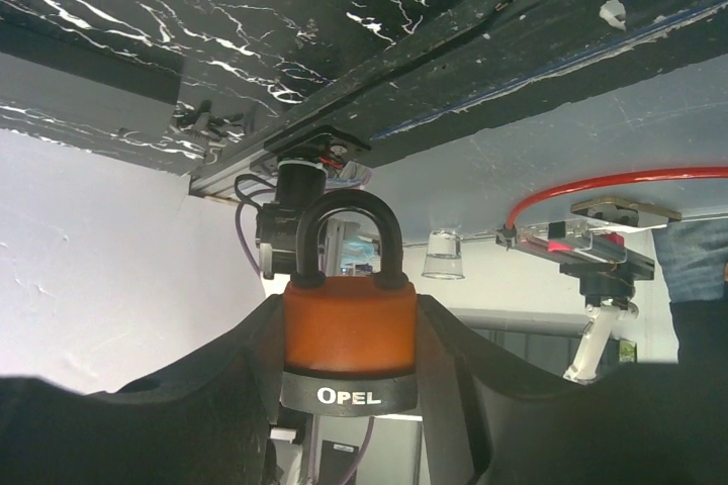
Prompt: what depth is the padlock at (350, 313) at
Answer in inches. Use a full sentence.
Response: From the viewpoint of this photo, the padlock at (350, 313) is 5 inches away.

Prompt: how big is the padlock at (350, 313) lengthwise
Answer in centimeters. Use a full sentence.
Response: Along its longest axis, the padlock at (350, 313) measures 7 centimeters.

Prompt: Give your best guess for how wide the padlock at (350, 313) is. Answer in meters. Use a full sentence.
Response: Edge to edge, the padlock at (350, 313) spans 0.04 meters.

